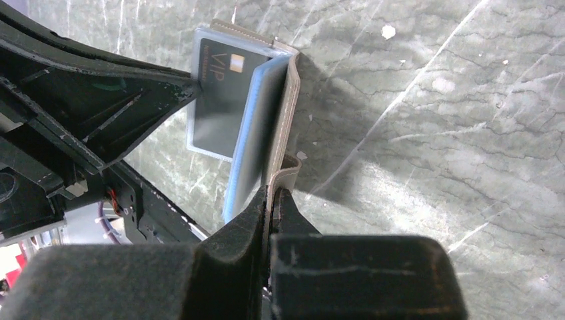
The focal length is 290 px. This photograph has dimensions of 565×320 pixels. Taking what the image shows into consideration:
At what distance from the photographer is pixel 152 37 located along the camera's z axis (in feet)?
0.928

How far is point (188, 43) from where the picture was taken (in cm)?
25.1

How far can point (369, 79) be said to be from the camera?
0.537 feet

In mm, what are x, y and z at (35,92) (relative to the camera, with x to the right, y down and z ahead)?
(-126, -33, 143)

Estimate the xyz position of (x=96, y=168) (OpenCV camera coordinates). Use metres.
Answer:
(-0.118, 0.006, 0.177)

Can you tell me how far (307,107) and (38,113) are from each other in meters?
0.146

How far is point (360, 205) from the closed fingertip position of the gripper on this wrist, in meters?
0.066

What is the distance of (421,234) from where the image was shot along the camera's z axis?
167 mm

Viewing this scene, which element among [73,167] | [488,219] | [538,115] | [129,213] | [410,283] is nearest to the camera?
[410,283]

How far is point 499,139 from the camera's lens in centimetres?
13.3

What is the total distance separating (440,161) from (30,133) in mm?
215

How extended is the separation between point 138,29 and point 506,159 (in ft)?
1.079

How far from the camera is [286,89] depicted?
140mm

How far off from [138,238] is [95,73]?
1.055ft

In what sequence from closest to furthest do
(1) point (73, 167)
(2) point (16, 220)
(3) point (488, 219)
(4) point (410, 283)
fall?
(4) point (410, 283) → (3) point (488, 219) → (1) point (73, 167) → (2) point (16, 220)

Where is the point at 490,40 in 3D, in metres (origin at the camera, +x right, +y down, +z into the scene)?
(0.090, -0.052, 0.127)

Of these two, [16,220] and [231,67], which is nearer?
[231,67]

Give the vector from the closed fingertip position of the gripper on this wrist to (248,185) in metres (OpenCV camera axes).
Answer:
(-0.016, -0.004, 0.011)

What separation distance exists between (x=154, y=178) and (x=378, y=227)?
0.279m

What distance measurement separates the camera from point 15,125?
13.4 centimetres

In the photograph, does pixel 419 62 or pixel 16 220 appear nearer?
pixel 419 62

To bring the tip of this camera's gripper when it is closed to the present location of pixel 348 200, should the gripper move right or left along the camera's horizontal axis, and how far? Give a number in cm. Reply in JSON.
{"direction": "right", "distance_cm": 4.6}

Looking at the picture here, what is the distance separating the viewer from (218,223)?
0.291 metres

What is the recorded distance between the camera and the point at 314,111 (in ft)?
0.625

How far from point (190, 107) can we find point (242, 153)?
103mm

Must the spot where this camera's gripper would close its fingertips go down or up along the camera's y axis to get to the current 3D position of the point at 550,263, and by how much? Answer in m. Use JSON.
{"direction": "down", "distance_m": 0.030}
